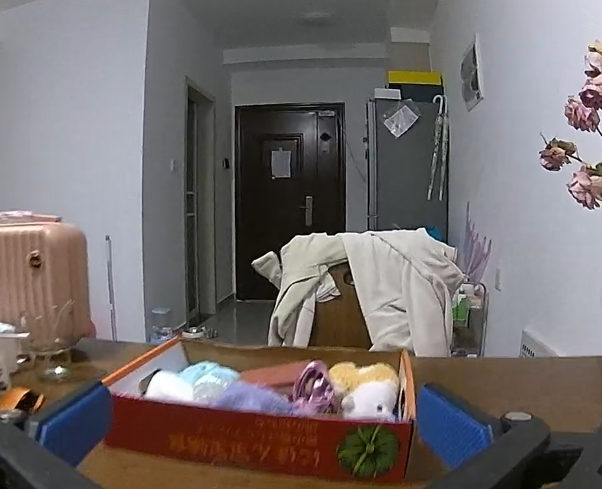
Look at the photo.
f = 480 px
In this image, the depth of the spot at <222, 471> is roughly 0.43 m.
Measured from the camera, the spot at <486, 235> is 2.22 m away.
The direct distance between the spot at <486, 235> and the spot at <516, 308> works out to 0.57 m.
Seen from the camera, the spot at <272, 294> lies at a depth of 5.14 m.
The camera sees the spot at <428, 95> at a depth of 3.19 m.
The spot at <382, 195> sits 3.25 m from the camera.
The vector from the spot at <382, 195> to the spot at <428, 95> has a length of 0.80 m.
